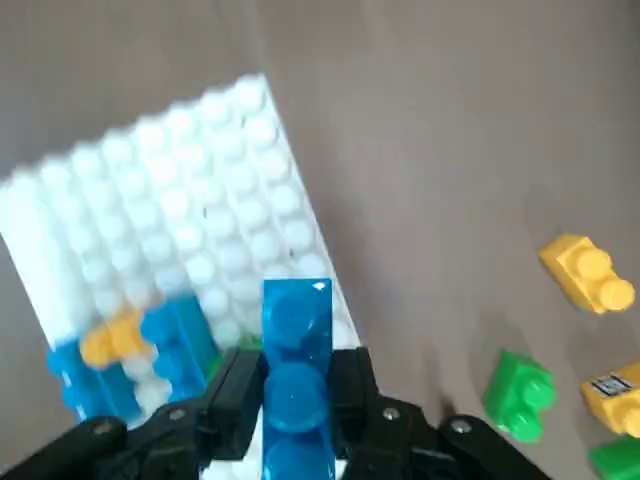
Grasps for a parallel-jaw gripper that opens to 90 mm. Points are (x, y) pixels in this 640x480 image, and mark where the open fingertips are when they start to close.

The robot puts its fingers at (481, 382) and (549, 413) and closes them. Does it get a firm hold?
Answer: Yes

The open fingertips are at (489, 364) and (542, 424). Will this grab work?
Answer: Yes

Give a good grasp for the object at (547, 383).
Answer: [[489, 430], [546, 356]]

